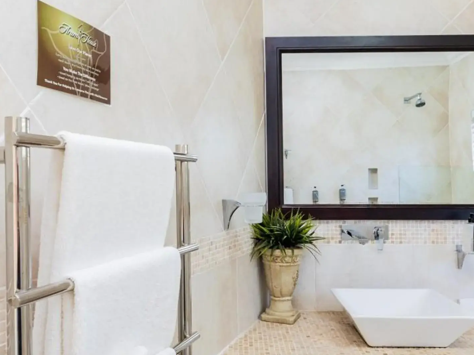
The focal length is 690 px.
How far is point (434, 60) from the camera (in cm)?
271.3
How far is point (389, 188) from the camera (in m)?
2.735
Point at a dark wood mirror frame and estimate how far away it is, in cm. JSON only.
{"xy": [382, 46], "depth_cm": 270.9}
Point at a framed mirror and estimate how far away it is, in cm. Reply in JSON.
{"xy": [391, 126], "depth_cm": 272.5}
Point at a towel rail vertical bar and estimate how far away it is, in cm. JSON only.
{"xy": [184, 289], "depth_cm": 160.1}
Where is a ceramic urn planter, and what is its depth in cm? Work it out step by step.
Location: (281, 284)
Endpoints: (279, 322), (282, 249)
Size in pixels = √((282 - 279)² + (322 - 249)²) = 73 px
True size ≈ 27.5 cm
Distance from the camera = focal length · true size / size in pixels = 690 · 27.5 / 73 = 259.9 cm
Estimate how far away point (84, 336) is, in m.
1.114
